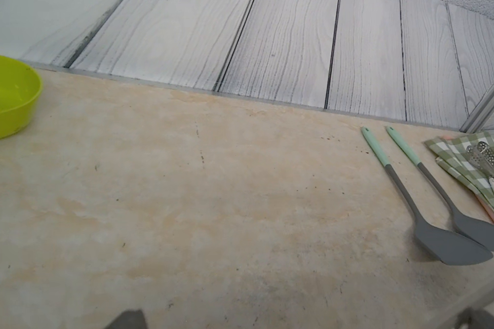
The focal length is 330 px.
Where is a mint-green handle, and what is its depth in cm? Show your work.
Location: (366, 132)
Endpoints: (363, 126), (386, 164)
Apparent span = √((386 − 363)² + (164 − 126)²) = 44 px
Real span ≈ 8.9 cm
Depth = focal length × real span / apparent span = 330 × 8.9 / 44 = 66.8 cm
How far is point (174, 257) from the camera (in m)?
0.33
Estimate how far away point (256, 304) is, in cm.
32.6
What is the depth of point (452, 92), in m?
0.79
